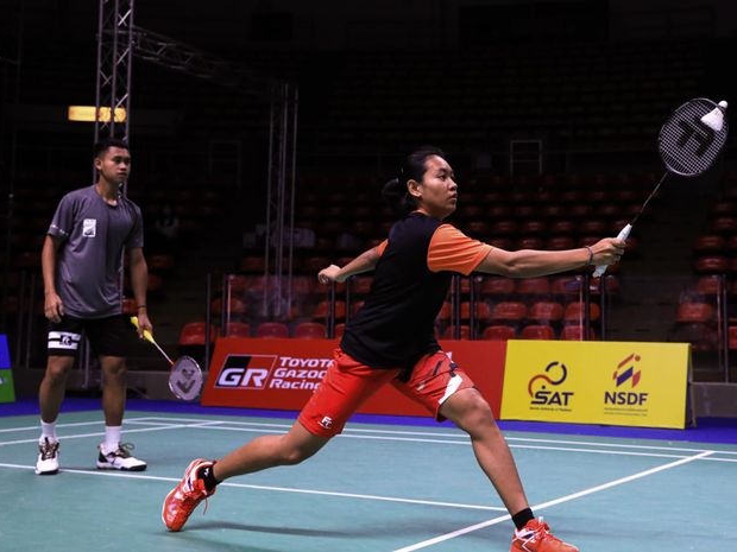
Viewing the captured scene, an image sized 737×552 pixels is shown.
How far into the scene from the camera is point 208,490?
15.0ft

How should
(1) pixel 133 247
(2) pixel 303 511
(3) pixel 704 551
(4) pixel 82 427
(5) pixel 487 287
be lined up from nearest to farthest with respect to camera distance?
(3) pixel 704 551 < (2) pixel 303 511 < (1) pixel 133 247 < (4) pixel 82 427 < (5) pixel 487 287

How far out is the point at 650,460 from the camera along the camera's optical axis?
7404 mm

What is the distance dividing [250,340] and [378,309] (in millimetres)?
8185

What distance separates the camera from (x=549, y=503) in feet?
17.7

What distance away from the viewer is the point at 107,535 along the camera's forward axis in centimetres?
435

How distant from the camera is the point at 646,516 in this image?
4.99 meters

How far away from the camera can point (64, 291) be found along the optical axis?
21.0 ft

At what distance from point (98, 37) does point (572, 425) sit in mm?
7429

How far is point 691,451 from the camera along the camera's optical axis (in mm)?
8027

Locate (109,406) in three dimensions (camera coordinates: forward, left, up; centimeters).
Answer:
(645, 167, -84)

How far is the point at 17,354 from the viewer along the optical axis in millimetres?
13695

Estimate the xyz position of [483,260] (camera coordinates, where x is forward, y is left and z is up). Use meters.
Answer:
(4.01, -0.46, 0.06)

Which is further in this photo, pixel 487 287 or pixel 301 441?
pixel 487 287

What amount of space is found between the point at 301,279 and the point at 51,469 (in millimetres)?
7014

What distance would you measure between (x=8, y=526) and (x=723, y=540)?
3.19m

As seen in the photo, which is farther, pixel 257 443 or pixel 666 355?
pixel 666 355

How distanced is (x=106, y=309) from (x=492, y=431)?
3.22m

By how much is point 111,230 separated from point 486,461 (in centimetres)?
346

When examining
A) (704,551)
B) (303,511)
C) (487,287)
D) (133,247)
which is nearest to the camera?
(704,551)

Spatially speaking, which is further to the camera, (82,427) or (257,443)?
(82,427)

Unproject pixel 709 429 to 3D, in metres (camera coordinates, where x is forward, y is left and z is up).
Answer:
(10.08, -3.45, -1.55)

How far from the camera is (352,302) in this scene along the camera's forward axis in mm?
12696
